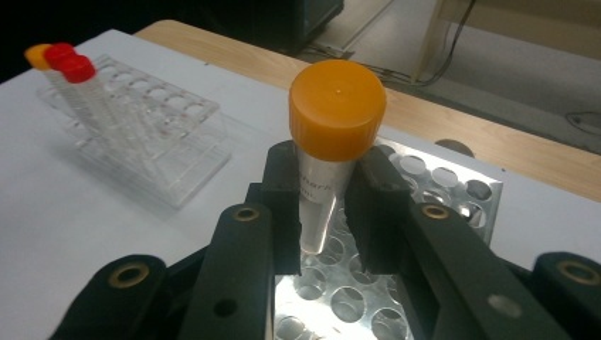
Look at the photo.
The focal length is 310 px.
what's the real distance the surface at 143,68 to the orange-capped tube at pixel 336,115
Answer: Roughly 46.3 centimeters
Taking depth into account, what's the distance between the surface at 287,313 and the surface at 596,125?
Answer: Roughly 184.1 centimeters
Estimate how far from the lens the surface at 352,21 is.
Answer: Roughly 200.9 centimeters
